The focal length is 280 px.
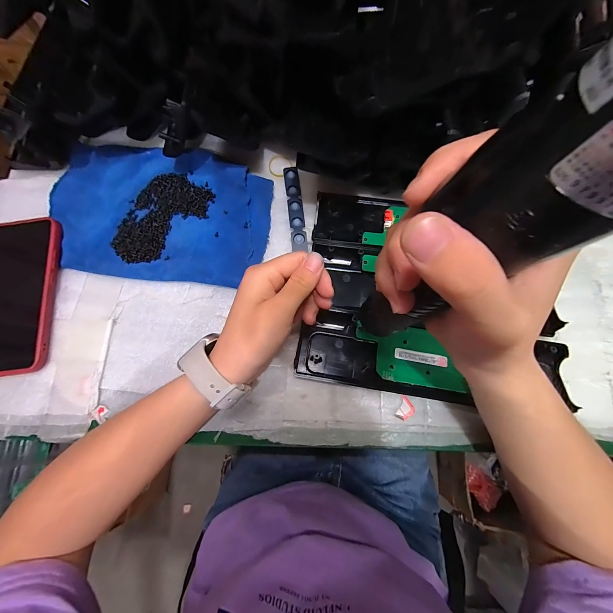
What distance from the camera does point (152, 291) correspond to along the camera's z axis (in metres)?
0.29

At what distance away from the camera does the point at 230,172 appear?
319 mm

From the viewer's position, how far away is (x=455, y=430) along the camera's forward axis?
0.859 feet

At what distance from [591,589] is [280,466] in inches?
12.28

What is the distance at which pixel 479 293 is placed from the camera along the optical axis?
0.09 metres

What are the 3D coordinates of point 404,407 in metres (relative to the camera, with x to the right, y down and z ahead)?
(0.093, 0.096, 0.263)

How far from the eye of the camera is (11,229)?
0.30 m

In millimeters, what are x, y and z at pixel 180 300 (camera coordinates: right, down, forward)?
(-133, -6, 291)

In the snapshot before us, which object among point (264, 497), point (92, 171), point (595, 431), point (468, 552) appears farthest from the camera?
point (468, 552)

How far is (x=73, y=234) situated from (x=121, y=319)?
0.11 m

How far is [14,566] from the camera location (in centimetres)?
19.7

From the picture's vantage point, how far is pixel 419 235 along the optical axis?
0.09 meters

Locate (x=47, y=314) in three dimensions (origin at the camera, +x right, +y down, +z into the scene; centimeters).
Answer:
(-25.9, 0.8, 27.8)

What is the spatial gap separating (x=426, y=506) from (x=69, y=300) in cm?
51.5

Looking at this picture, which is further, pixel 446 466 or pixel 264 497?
pixel 446 466

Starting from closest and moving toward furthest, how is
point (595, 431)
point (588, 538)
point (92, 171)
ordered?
1. point (588, 538)
2. point (595, 431)
3. point (92, 171)

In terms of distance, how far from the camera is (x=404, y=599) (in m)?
0.23

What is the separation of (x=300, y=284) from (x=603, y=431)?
318mm

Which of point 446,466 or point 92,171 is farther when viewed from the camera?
point 446,466

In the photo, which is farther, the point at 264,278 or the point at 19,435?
the point at 19,435

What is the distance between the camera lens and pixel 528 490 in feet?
0.66

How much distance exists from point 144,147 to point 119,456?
1.110 feet

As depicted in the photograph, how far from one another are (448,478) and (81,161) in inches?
44.88
